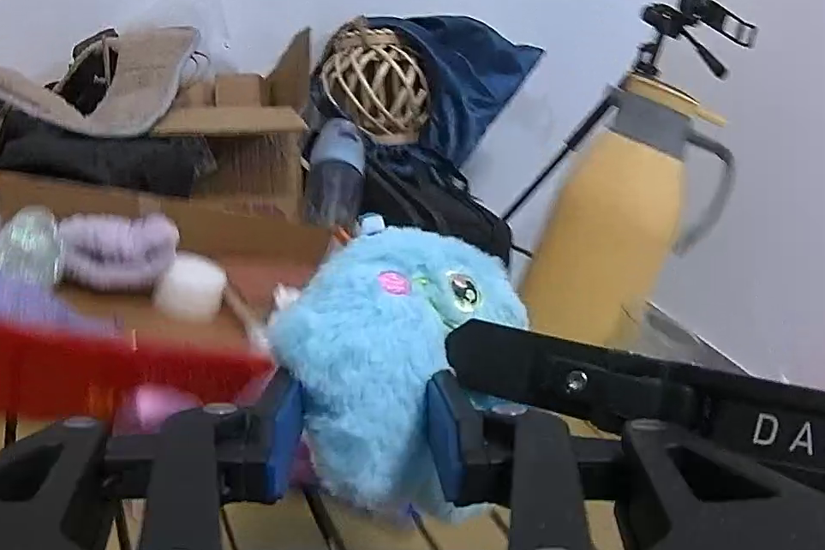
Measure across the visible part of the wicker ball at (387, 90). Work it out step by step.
True size ≈ 21.3 cm
Endpoints: (333, 36), (422, 126)
Size in the image = √((422 - 333)² + (126 - 36)²) = 127 px
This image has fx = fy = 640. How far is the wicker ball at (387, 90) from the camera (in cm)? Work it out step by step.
Distance = focal length × true size / size in the image = 640 × 21.3 / 127 = 107.3 cm
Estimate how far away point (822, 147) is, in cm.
172.9
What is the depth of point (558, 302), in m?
0.609
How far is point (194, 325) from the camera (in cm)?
48.3
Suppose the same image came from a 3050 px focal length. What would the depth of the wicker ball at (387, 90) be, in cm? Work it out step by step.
Distance = focal length × true size / size in the image = 3050 × 21.3 / 127 = 511.5 cm
